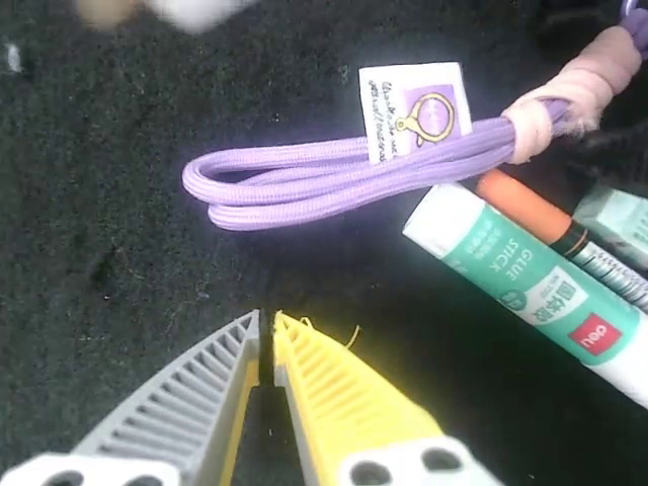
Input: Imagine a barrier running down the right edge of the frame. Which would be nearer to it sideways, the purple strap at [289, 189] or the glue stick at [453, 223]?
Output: the glue stick
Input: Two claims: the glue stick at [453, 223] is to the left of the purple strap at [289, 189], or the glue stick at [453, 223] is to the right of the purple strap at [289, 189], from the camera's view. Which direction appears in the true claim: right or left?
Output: right
